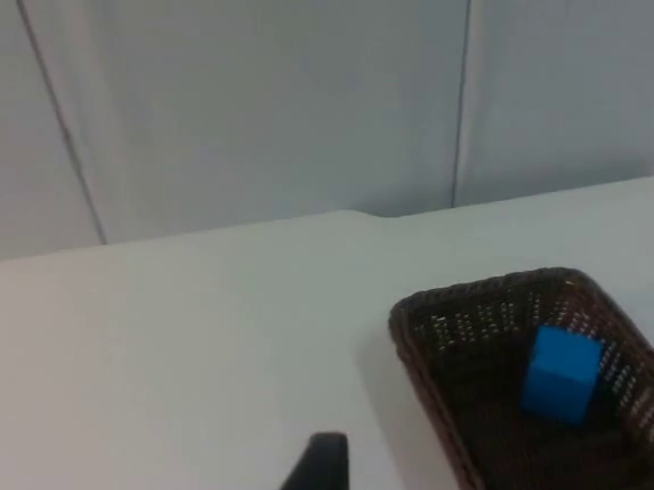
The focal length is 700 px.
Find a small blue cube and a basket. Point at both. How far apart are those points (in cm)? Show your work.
Small blue cube: at (560, 382), depth ~ 52.9 cm
Basket: at (639, 476), depth ~ 52.5 cm
Offset in the image plane ~ 9.0 cm
Depth offset = 52.9 - 52.5 = 0.4 cm
Straight-line distance = sqrt(offset in the image plane**2 + depth offset**2) = sqrt(9.0**2 + 0.4**2) = 9.0 cm
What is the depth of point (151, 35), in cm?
59.5
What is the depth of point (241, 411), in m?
0.574
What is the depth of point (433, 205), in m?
0.820
